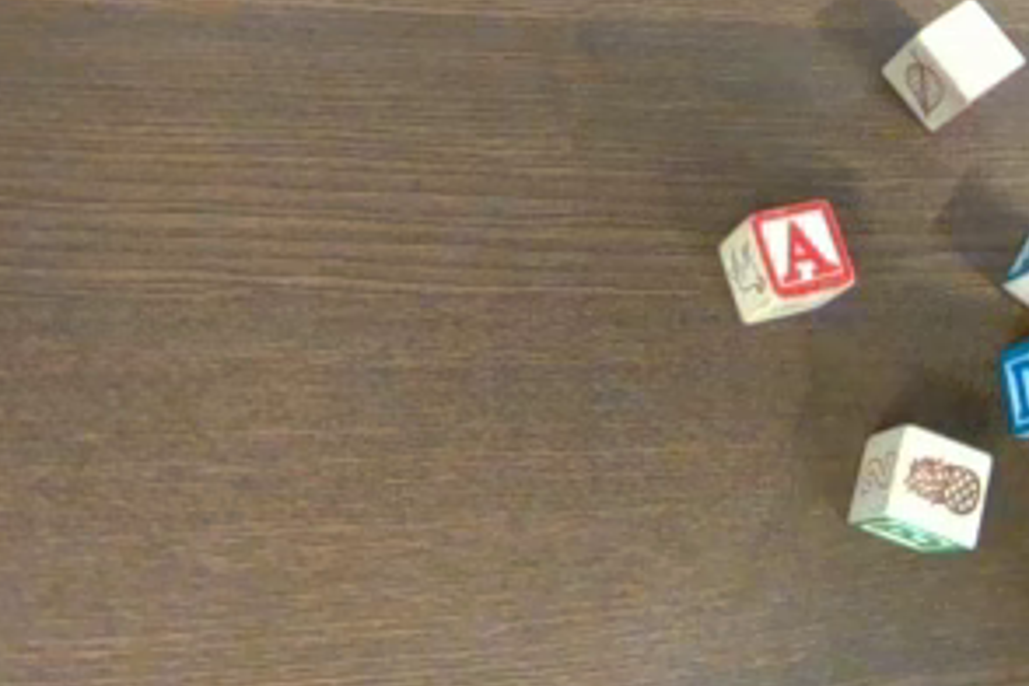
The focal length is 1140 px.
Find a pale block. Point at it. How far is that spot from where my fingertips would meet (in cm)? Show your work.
Where the fingertips would meet: at (522, 671), depth: about 9.5 cm
Pale block: at (925, 474), depth: about 35.4 cm
Forward = object depth - fingertip depth = 35.4 - 9.5 = 25.9 cm
Right of the fingertips: about 12.3 cm
Down from the fingertips: about 3.0 cm
Distance = sqrt(forward^2 + right^2 + down^2) = sqrt(25.9^2 + 12.3^2 + 3.0^2) = 28.8 cm
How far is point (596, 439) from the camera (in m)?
0.372
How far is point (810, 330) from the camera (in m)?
0.396
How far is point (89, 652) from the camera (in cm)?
32.6
